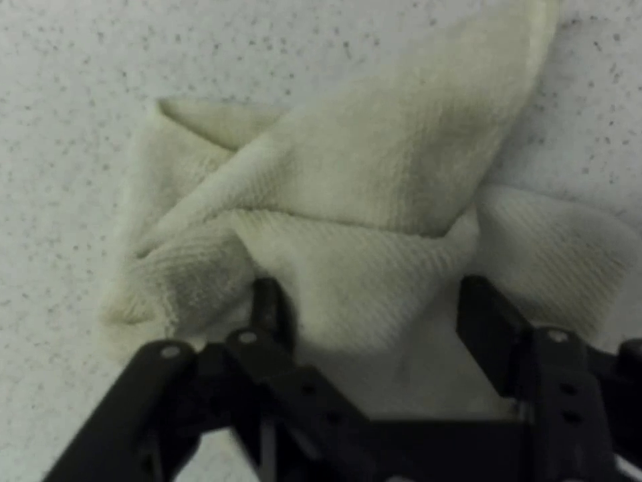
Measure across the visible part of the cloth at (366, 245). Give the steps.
Real size: about 15.1 cm
Edges: (100, 321), (543, 196)
Size in pixels = sqrt((543 - 100)^2 + (321 - 196)^2) = 460 px
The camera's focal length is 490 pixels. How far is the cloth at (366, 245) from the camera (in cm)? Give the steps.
Distance = focal length * real size / size in pixels = 490 * 15.1 / 460 = 16.1 cm
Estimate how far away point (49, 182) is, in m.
0.160
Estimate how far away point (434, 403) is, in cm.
17.5
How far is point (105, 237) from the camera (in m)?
0.166
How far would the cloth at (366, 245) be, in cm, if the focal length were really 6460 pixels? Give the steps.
Distance = focal length * real size / size in pixels = 6460 * 15.1 / 460 = 212.1 cm
